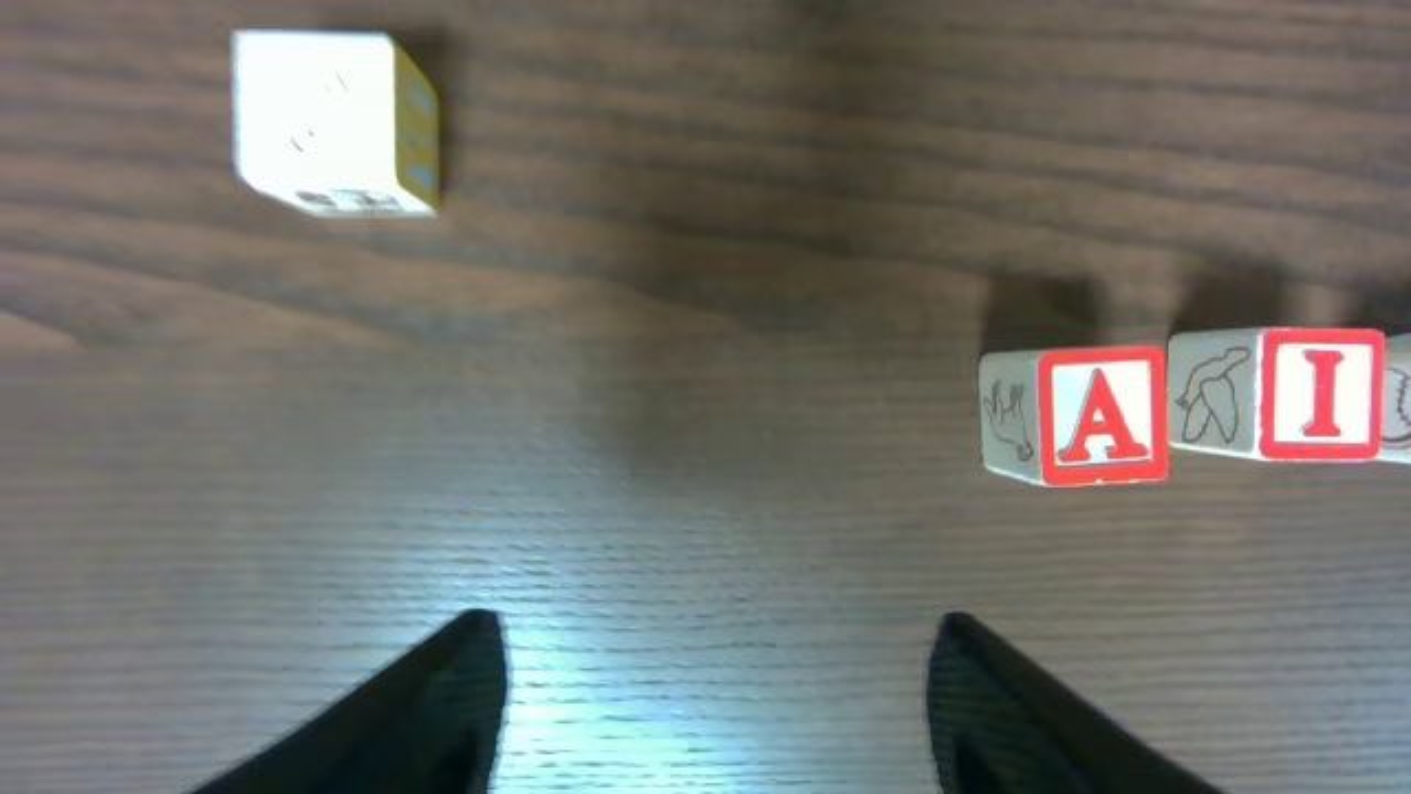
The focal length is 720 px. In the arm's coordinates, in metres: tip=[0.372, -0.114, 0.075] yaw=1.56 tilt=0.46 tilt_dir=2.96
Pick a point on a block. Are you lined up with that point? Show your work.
Block: at (1070, 400)
Spot straight below the gripper: (678, 531)
Offset right in the picture ~ 0.084 m
Offset up in the picture ~ 0.035 m
Picture right, in the arm's axes = (cos(yaw), sin(yaw)) = (cos(1.56), sin(1.56)) = (0.011, 1.000)
Picture up, in the arm's axes = (-sin(yaw), cos(yaw)) = (-1.000, 0.011)
Move = offset right * picture right + offset up * picture up = 0.084 * (0.011, 1.000) + 0.035 * (-1.000, 0.011) = (-0.034, 0.084) m
Goal = tip + move = (0.372, -0.114) + (-0.034, 0.084) = (0.338, -0.030) m
Length of the move = sqrt((-0.034)**2 + 0.084**2) = 0.091 m
Lined up (within 0.02 m)? 0.091 >= 0.02, so no
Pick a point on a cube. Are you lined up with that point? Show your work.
Cube: at (1275, 387)
Spot straight below the gripper: (678, 531)
Offset right in the picture ~ 0.131 m
Offset up in the picture ~ 0.038 m
Picture right, in the arm's axes = (cos(yaw), sin(yaw)) = (cos(1.56), sin(1.56)) = (0.011, 1.000)
Picture up, in the arm's axes = (-sin(yaw), cos(yaw)) = (-1.000, 0.011)
Move = offset right * picture right + offset up * picture up = 0.131 * (0.011, 1.000) + 0.038 * (-1.000, 0.011) = (-0.037, 0.131) m
Goal = tip + move = (0.372, -0.114) + (-0.037, 0.131) = (0.335, 0.017) m
Length of the move = sqrt((-0.037)**2 + 0.131**2) = 0.136 m
Lined up (within 0.02 m)? 0.136 >= 0.02, so no
